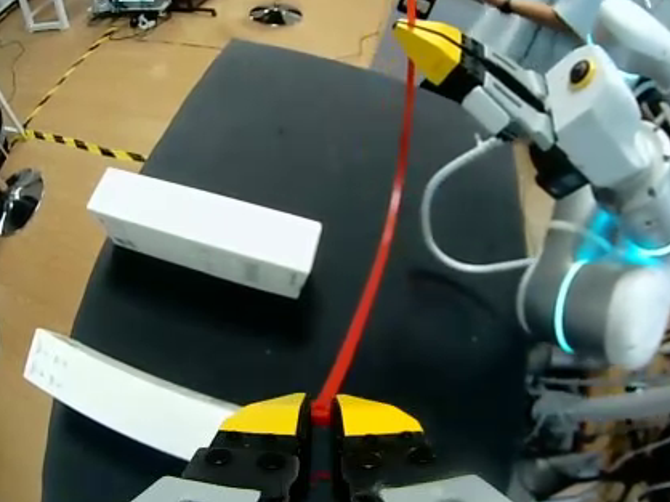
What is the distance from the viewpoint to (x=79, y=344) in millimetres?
340

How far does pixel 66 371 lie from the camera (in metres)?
0.25

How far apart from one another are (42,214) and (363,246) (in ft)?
4.96

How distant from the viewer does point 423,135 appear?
24.83 inches

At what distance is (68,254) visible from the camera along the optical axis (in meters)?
1.09

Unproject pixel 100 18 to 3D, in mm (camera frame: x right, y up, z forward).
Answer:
(-1835, 1846, 1717)

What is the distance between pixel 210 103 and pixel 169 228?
33.0cm

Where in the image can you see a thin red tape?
(383, 242)

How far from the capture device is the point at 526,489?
77.8 centimetres

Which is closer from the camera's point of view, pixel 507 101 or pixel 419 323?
pixel 507 101

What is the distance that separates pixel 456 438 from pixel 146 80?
2.06m

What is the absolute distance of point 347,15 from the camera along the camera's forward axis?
216.6 centimetres

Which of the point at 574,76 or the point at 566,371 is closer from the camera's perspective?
the point at 574,76

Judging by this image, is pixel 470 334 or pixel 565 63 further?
pixel 470 334

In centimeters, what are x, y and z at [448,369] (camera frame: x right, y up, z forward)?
(16.5, -17.2, 45.6)

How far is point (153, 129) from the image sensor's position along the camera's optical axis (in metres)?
1.41

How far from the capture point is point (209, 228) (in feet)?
1.13

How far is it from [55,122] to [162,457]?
6.268 ft
